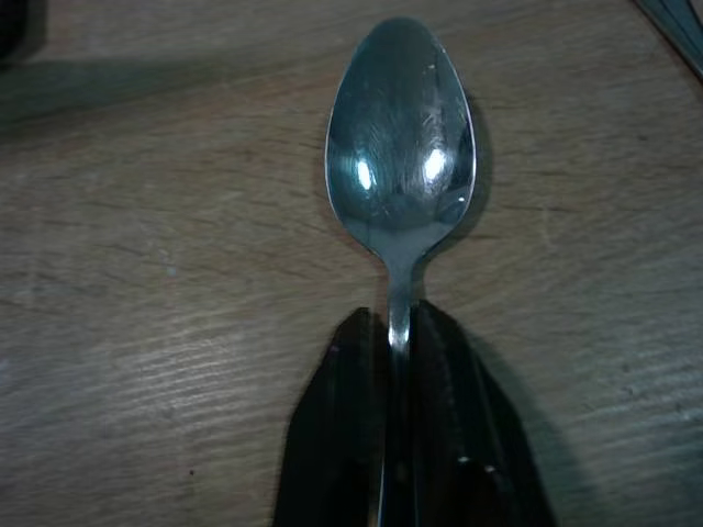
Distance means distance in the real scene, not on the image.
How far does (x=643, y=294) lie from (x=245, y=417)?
0.097m

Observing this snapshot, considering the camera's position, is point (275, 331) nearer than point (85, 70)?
Yes

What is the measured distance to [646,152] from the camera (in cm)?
12.0

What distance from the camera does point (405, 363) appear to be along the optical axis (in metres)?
0.095

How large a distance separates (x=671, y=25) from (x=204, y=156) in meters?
0.142

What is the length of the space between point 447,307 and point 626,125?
0.070 meters

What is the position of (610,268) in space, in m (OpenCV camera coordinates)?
(0.060, 0.001, 0.110)

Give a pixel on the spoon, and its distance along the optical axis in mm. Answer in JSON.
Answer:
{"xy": [400, 166], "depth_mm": 111}

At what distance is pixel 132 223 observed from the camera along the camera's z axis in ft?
0.437

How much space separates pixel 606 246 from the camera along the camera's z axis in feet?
0.368

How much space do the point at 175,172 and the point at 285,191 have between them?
36 mm

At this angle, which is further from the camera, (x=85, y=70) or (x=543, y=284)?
(x=85, y=70)

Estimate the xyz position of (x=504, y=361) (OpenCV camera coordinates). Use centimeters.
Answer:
(3.4, 2.2, 10.6)

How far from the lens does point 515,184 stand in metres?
0.122

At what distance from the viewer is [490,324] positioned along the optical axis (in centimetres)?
11.0

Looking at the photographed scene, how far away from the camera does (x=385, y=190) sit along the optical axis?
0.363 feet

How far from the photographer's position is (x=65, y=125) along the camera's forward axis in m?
0.152
